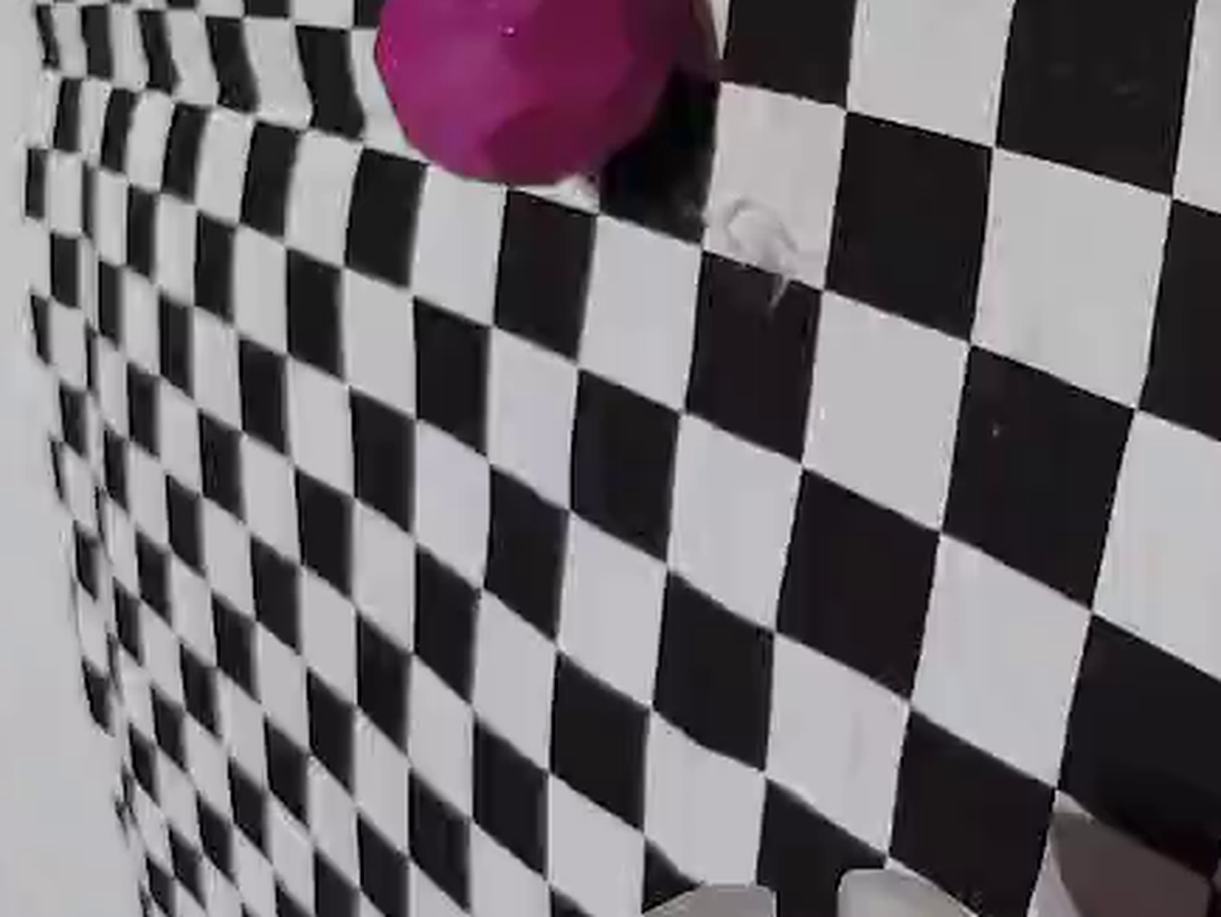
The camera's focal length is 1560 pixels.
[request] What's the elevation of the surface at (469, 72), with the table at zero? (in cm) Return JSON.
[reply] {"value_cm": 2.8}
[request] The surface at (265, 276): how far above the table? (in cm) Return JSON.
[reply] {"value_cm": 0.0}
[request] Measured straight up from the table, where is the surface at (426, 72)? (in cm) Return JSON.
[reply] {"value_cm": 3.0}
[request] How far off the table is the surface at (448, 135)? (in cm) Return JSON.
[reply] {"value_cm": 2.7}
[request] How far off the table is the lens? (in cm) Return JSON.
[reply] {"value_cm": 11.6}
